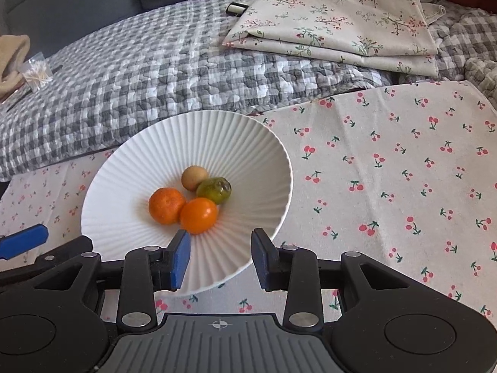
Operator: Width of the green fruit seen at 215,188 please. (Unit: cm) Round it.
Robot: 3 cm
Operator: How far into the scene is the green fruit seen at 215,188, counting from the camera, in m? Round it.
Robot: 0.27 m
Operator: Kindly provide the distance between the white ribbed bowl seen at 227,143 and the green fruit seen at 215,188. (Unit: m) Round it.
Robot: 0.06 m
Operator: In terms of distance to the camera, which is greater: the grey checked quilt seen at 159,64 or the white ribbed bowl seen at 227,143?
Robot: the grey checked quilt
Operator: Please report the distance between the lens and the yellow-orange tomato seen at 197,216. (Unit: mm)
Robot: 257 mm
